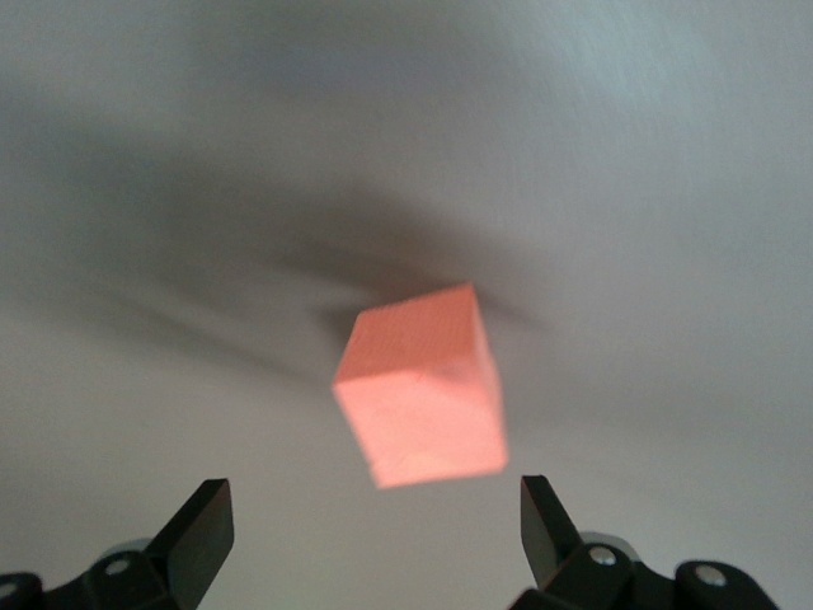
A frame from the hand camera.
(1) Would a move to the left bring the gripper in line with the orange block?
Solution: No.
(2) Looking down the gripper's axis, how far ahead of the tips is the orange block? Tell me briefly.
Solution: The axial distance from the jaws to the orange block is 3.6 cm.
